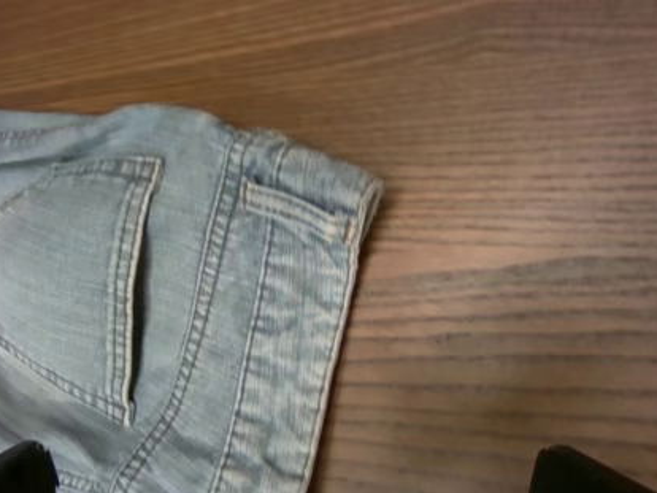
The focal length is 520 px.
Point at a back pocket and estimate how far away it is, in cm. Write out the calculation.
Pixel: (51, 248)
Edges: (41, 375), (67, 164)
Size in pixels = sqrt((67 - 41)**2 + (375 - 164)**2) = 213 px
True size ~ 12.3 cm
Distance = focal length * true size / size in pixels = 520 * 12.3 / 213 = 30.0 cm
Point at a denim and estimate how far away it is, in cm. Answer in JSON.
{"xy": [72, 275], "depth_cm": 28.8}
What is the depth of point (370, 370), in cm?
22.0
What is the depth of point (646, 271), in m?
0.181
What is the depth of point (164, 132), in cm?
26.3
